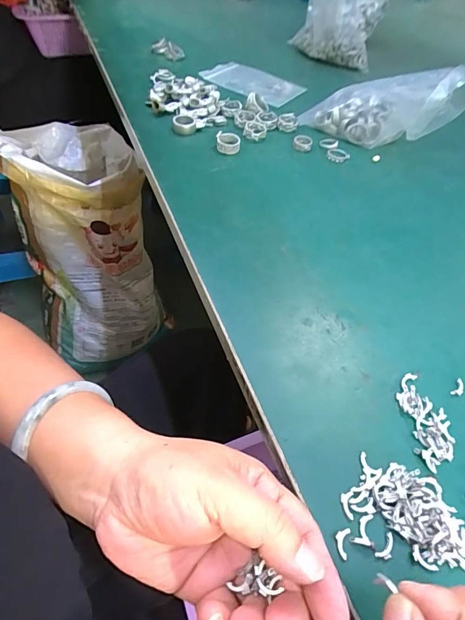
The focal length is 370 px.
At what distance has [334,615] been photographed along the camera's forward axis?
15.4cm

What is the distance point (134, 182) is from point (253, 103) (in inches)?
13.25

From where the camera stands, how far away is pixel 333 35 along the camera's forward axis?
1.781 feet

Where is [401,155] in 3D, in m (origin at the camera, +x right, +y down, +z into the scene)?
(0.191, -0.174, 0.420)

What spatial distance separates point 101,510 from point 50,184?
0.588 m

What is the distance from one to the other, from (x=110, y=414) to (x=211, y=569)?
94 millimetres

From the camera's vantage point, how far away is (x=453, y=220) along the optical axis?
358mm

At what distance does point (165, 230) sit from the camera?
122.5 cm

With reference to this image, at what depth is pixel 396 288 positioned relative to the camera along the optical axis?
29.6 centimetres

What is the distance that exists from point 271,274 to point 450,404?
0.151 metres

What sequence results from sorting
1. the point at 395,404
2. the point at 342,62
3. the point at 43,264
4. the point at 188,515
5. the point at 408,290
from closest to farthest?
the point at 188,515 → the point at 395,404 → the point at 408,290 → the point at 342,62 → the point at 43,264

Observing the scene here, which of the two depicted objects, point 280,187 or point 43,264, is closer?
point 280,187

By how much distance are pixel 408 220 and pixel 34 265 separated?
785mm

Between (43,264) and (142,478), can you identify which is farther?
(43,264)

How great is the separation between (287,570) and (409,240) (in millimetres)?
284

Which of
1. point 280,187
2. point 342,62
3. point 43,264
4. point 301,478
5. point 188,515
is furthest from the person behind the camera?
point 43,264

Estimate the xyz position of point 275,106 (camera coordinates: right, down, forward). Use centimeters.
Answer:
(5.3, -25.6, 46.7)

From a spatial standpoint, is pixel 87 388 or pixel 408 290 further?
pixel 408 290

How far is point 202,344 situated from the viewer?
546 mm

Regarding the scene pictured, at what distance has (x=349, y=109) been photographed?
422 mm

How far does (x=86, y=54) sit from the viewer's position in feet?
2.235

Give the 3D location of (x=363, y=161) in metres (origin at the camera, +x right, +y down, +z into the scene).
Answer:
(0.145, -0.165, 0.410)

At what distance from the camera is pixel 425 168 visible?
0.409m
